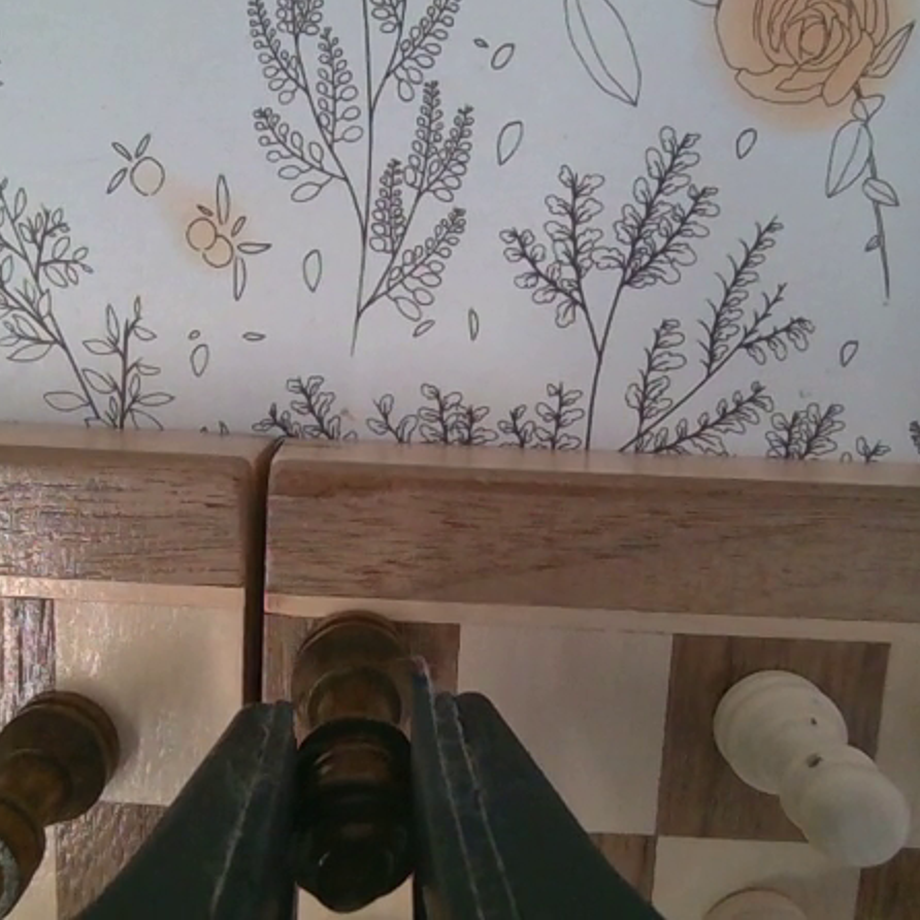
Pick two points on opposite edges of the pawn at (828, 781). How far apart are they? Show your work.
True size ≈ 2.7 cm
Edge pixels: (733, 687), (897, 850)
Size in pixels = sqrt((897 - 733)^2 + (850 - 687)^2) = 231 px
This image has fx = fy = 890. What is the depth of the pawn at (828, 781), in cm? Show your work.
Distance = focal length * true size / size in pixels = 890 * 2.7 / 231 = 10.4 cm
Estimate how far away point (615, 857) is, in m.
0.128
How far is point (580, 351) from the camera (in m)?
0.144
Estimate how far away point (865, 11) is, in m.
0.135
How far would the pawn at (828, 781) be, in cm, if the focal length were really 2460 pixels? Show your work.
Distance = focal length * true size / size in pixels = 2460 * 2.7 / 231 = 28.8 cm
